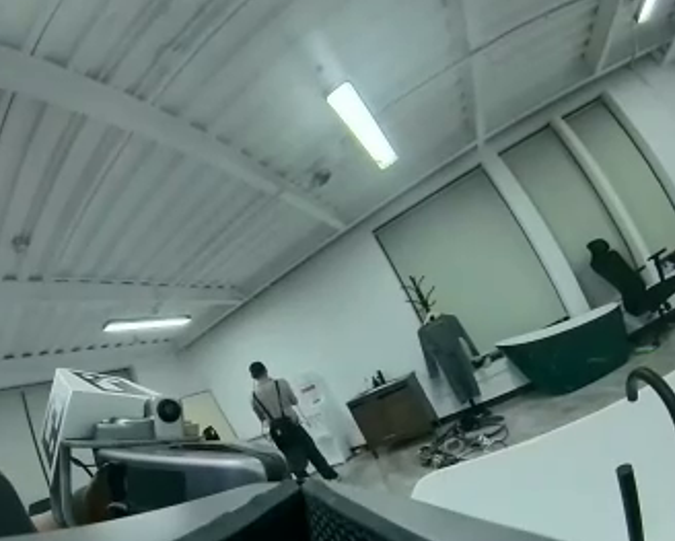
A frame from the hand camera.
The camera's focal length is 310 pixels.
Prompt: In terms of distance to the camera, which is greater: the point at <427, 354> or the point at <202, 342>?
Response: point at <202, 342>

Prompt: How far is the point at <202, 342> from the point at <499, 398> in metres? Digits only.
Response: 4.49

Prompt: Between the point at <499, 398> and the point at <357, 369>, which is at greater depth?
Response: point at <357, 369>

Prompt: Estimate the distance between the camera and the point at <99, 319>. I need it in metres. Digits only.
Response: 3.17

